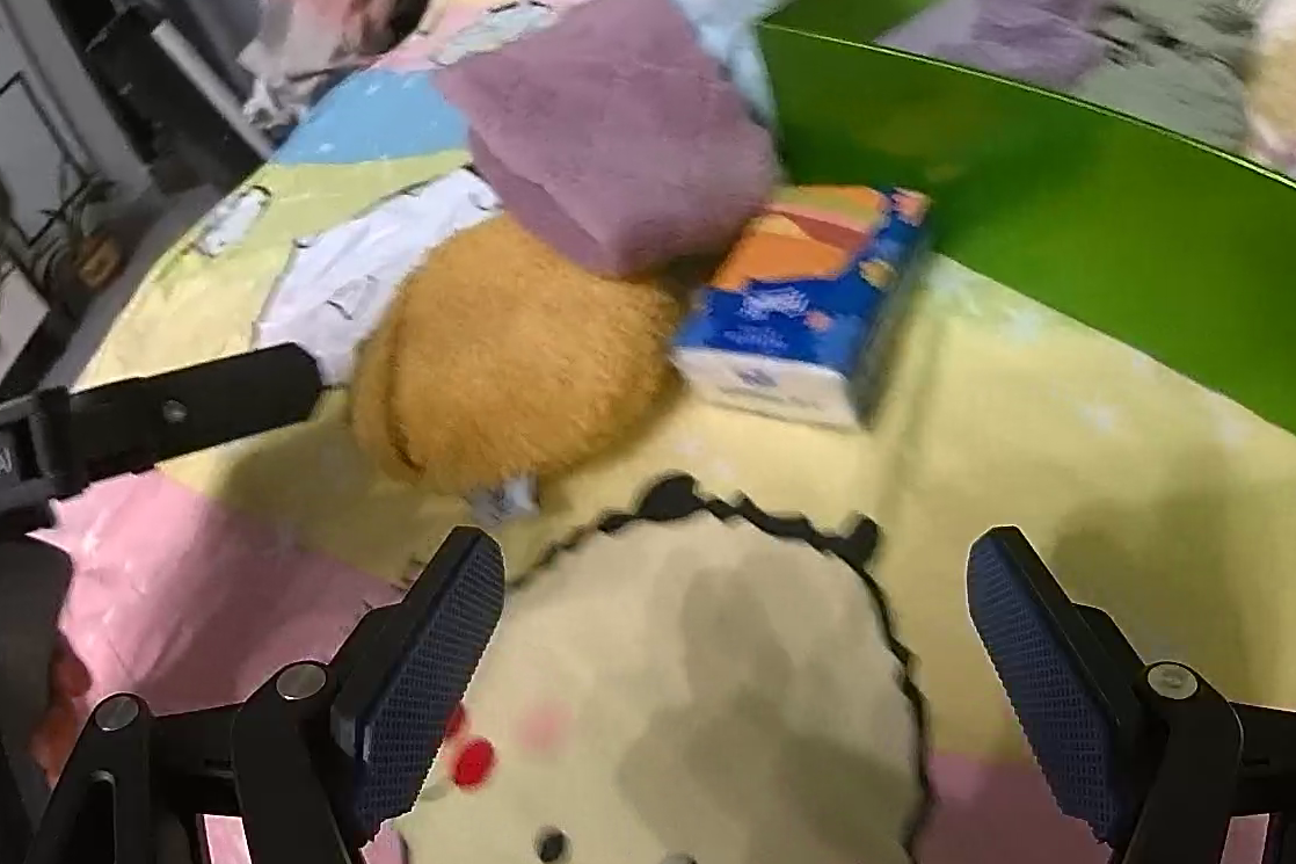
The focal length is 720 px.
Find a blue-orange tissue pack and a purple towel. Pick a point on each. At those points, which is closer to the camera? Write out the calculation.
Blue-orange tissue pack: pixel (812, 305), depth: about 17.8 cm
Purple towel: pixel (617, 129), depth: about 22.1 cm
Compare the depths: 17.8 < 22.1
Closer: blue-orange tissue pack
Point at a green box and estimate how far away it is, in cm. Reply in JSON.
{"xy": [1207, 245], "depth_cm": 13.4}
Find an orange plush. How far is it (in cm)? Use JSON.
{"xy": [510, 349], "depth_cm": 19.7}
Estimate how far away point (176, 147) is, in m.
0.980
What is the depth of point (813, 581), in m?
0.155
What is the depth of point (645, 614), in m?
0.160
